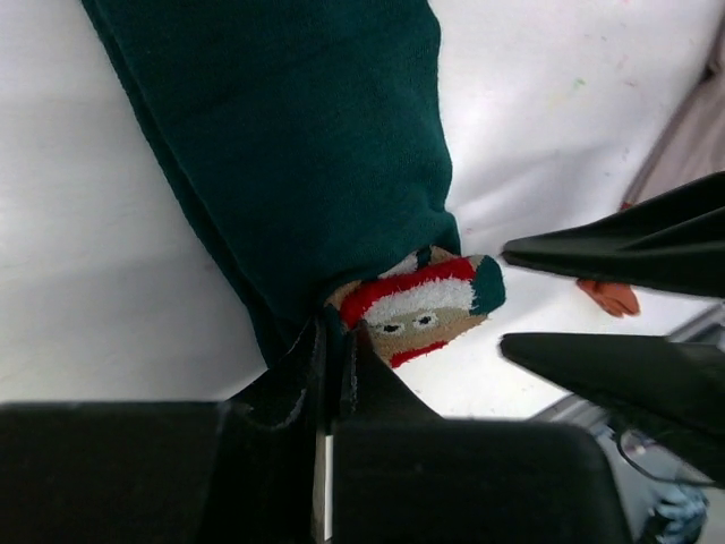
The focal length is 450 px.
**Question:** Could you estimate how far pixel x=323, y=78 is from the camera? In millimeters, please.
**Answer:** 117 mm

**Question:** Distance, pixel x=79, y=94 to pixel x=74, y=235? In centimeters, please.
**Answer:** 3.2 cm

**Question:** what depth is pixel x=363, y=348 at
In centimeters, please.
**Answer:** 11.2 cm

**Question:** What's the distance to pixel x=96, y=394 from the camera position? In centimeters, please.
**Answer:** 12.6 cm

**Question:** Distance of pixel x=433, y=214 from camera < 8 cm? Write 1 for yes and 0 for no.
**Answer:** 0

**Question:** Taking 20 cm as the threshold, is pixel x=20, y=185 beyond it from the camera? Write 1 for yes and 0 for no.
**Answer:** 0

